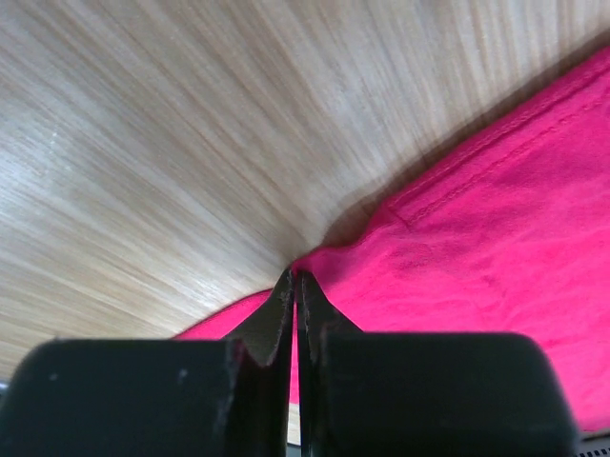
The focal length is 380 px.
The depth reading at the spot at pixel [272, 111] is 9.4 centimetres.
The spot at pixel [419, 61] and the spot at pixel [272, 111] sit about 3.7 centimetres from each other.
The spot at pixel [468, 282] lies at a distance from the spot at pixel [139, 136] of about 13.8 centimetres.
